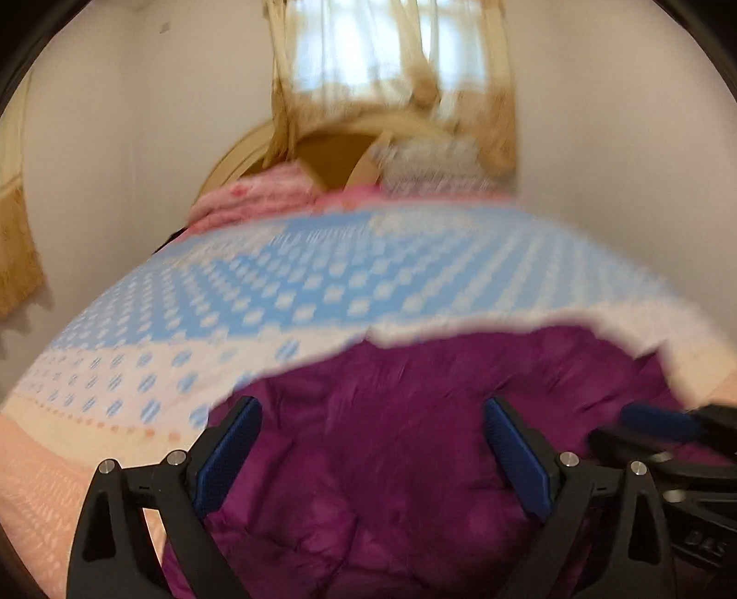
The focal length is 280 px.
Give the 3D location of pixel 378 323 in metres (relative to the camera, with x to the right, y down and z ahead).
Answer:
(0.011, 0.028, 0.335)

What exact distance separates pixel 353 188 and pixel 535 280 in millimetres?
1223

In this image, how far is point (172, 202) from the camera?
1.48m

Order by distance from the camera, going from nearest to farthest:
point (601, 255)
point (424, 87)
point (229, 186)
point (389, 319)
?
point (389, 319) → point (601, 255) → point (229, 186) → point (424, 87)

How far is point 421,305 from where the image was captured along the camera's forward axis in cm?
36.4

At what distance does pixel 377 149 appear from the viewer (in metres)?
1.37

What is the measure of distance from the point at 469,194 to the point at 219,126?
145.4 centimetres

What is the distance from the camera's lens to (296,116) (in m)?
1.25

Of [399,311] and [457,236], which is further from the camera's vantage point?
[457,236]

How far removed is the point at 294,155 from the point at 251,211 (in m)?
0.54

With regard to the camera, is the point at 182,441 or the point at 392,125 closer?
the point at 182,441

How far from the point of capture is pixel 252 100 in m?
1.24

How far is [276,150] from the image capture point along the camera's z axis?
4.374 ft

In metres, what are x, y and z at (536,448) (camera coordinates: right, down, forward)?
(0.050, 0.043, 0.065)

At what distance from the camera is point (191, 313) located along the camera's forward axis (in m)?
0.39

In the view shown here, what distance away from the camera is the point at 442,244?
573 mm

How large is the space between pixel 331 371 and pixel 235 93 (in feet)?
5.81
